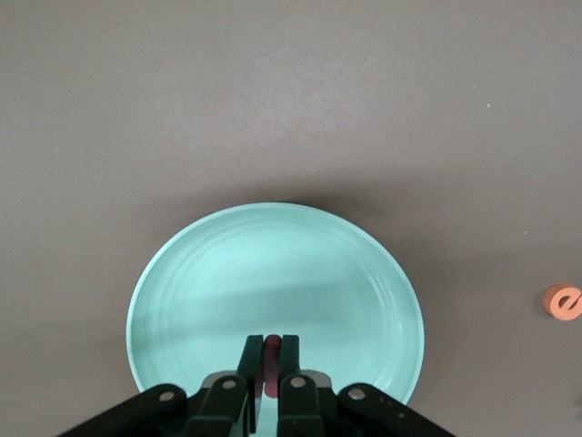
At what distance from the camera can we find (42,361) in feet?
0.862

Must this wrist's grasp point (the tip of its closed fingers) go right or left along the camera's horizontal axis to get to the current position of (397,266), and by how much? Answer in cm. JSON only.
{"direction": "right", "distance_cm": 7.5}

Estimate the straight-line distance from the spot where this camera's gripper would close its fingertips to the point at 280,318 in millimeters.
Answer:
85

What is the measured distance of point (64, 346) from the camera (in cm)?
26.1

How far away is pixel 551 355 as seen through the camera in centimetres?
26.4

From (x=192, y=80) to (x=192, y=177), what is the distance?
62mm

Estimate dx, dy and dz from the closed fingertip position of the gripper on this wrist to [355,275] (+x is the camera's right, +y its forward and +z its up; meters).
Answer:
(0.052, 0.075, 0.026)

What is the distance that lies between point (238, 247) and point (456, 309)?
0.539ft

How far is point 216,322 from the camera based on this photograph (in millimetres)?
249

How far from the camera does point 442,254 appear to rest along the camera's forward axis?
0.814 feet

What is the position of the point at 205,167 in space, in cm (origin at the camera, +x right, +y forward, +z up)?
(-5.9, 23.5, 3.6)

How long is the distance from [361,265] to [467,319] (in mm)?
96

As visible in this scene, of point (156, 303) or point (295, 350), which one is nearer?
point (295, 350)

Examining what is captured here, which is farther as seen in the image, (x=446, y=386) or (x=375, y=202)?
(x=446, y=386)

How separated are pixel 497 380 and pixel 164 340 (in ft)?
0.824

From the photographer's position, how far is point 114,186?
238mm

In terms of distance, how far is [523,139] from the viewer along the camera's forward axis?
233mm

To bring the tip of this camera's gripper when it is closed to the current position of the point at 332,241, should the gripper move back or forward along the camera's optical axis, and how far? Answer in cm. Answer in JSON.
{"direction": "forward", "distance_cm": 6.8}

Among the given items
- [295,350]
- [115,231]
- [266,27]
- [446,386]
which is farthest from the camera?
[446,386]

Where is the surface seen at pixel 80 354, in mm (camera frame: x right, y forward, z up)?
(-160, 262, -99)

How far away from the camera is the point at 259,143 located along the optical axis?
0.232 metres

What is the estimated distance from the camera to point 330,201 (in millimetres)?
240

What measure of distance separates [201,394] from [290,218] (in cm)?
12.5

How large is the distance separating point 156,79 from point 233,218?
10.2cm

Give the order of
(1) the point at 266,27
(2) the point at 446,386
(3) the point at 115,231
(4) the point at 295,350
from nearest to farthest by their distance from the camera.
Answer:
(4) the point at 295,350
(1) the point at 266,27
(3) the point at 115,231
(2) the point at 446,386

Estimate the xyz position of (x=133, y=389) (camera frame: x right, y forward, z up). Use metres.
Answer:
(-0.123, 0.268, -0.128)
